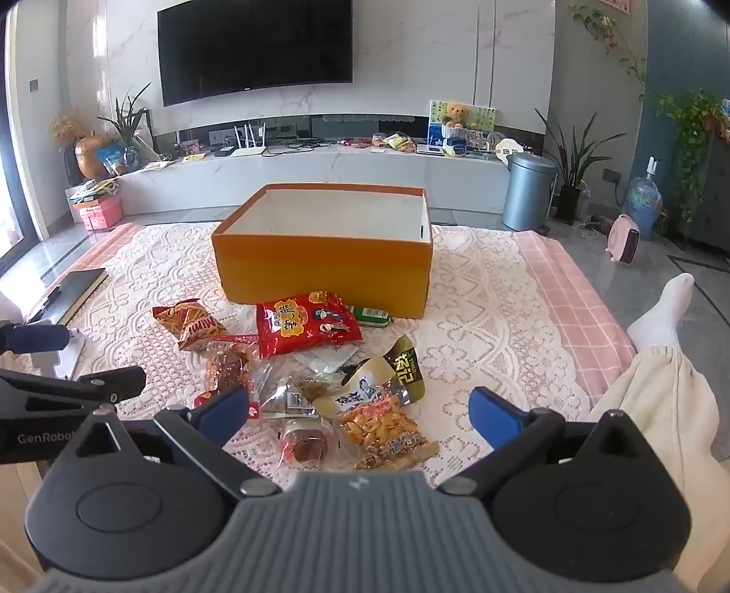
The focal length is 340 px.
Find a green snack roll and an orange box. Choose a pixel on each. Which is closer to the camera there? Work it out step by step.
Green snack roll: at (371, 318), depth ~ 44.2 cm
Orange box: at (356, 241), depth ~ 40.1 cm
Compare the depths: 40.1 < 44.2
Closer: orange box
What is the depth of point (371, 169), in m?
1.710
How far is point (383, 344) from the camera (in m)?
0.428
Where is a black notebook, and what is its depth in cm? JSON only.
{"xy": [77, 287], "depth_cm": 50.8}
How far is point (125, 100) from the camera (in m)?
1.605
